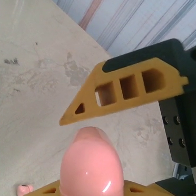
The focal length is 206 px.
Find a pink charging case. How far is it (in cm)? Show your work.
Pixel: (91, 164)
Edge pixels: (60, 185), (124, 184)
Size in pixels = sqrt((124 - 60)^2 + (185 - 184)^2) = 64 px
Real size ≈ 2.0 cm
Distance = focal length * real size / size in pixels = 206 * 2.0 / 64 = 6.4 cm
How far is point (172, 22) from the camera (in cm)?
59.5
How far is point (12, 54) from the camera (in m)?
0.430
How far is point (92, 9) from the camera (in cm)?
67.9
